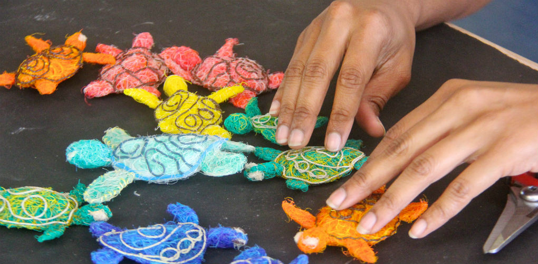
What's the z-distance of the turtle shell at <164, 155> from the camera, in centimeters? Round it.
Estimated at 46 cm.
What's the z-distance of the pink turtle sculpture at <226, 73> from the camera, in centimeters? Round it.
Estimated at 54 cm.
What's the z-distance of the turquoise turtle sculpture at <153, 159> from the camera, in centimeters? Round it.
Estimated at 46 cm.
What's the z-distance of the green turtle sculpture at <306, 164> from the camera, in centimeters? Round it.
Estimated at 46 cm.
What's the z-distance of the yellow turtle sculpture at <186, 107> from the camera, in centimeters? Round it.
Estimated at 50 cm.
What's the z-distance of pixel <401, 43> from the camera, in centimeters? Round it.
Estimated at 49 cm.
